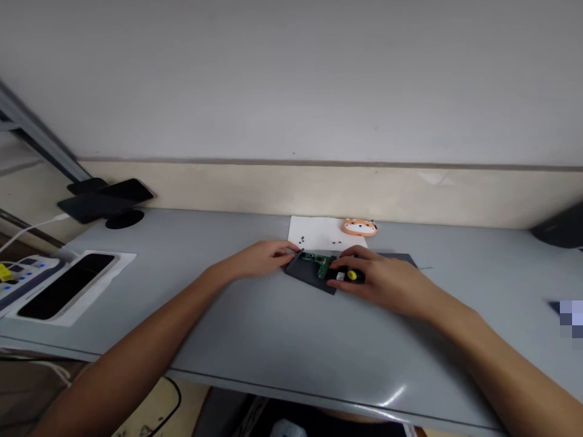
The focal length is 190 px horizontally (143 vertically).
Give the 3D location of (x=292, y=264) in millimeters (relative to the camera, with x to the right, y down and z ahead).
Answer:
(1, 116, 366)

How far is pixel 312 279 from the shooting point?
34.9cm

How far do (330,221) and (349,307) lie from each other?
0.235 m

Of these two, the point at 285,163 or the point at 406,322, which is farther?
the point at 285,163

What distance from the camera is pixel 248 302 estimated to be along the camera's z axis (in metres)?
0.334

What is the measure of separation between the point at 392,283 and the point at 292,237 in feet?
0.723

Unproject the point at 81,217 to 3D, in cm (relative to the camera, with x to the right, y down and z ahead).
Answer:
(-44.8, -0.2, 36.2)

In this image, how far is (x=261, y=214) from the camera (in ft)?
1.622

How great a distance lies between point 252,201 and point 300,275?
0.249 metres

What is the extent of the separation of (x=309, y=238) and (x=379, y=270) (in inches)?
7.33

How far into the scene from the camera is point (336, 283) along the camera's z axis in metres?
0.308

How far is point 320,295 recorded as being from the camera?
329 millimetres

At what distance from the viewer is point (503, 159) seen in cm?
113.3

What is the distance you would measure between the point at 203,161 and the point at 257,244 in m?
0.251

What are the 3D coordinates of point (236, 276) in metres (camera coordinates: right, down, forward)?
(-0.082, 0.112, 0.276)

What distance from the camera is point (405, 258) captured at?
371mm

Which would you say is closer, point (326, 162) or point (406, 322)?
point (406, 322)

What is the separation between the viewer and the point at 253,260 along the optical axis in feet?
0.973

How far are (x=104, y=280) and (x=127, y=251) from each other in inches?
3.33

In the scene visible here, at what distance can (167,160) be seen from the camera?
37.6 cm
